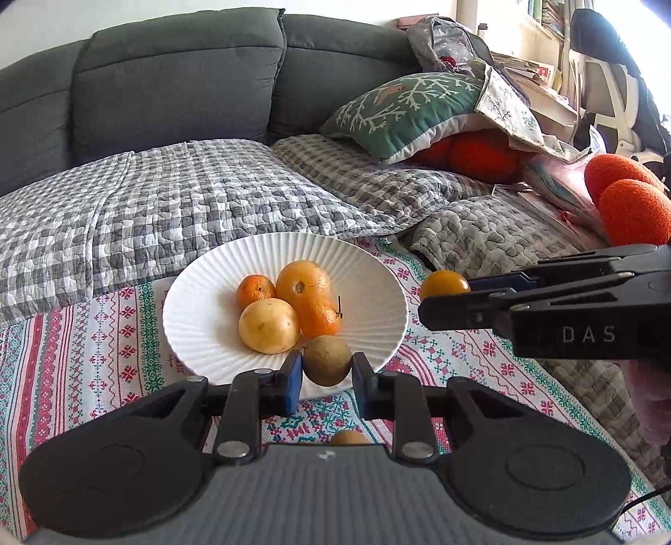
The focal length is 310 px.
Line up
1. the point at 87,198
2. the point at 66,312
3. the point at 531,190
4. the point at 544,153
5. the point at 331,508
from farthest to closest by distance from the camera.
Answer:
the point at 531,190 > the point at 544,153 > the point at 87,198 > the point at 66,312 > the point at 331,508

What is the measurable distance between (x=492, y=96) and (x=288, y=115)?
531mm

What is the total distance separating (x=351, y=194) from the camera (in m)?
0.49

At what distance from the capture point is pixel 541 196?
18.43 inches

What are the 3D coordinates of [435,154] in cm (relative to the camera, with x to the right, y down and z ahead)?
(20.9, -25.3, 53.2)

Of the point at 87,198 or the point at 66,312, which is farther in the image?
the point at 87,198

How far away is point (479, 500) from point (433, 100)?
1.873ft

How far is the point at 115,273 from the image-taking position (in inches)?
11.73

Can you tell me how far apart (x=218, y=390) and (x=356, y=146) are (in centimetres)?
67.7

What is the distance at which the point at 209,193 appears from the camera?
0.38 metres

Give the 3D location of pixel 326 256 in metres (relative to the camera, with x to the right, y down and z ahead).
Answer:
(0.000, -0.032, 0.336)

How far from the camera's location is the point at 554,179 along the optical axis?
1.439 ft

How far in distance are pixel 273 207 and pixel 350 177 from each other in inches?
7.84

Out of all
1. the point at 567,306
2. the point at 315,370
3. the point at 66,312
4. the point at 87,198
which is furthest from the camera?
the point at 87,198

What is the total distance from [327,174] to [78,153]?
2.207 ft

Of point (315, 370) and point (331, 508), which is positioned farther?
point (315, 370)

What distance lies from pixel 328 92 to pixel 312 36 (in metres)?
0.21

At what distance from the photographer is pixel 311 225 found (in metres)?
0.38

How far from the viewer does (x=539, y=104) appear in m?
1.06

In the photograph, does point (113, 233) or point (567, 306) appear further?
point (113, 233)

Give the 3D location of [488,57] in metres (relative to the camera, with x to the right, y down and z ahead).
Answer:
(0.565, -0.800, 0.755)

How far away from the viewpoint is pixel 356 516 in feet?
0.14

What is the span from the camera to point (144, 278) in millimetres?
312
